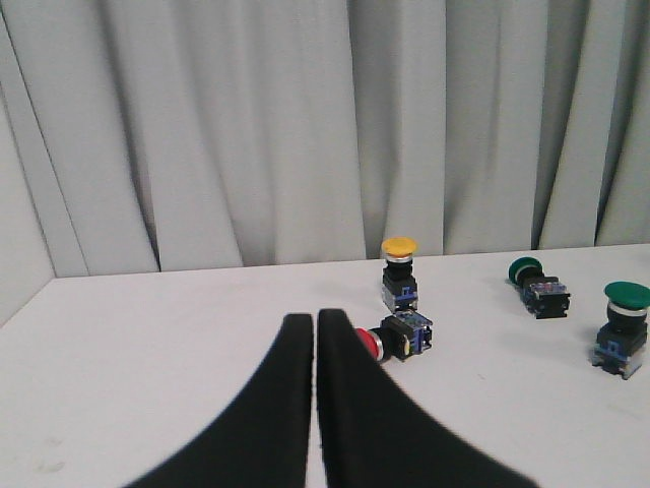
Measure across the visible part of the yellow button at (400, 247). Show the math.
Real span ≈ 3.6 cm
Edges: (382, 247), (416, 247)
Span in the image = 416 − 382 = 34 px
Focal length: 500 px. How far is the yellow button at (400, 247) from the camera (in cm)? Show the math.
Depth = focal length × real span ÷ span in the image = 500 × 3.6 ÷ 34 = 52.9 cm
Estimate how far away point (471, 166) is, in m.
0.638
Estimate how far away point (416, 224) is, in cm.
66.1
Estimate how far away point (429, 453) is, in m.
0.069
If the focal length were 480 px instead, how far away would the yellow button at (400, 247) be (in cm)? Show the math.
Depth = focal length × real span ÷ span in the image = 480 × 3.6 ÷ 34 = 50.8 cm
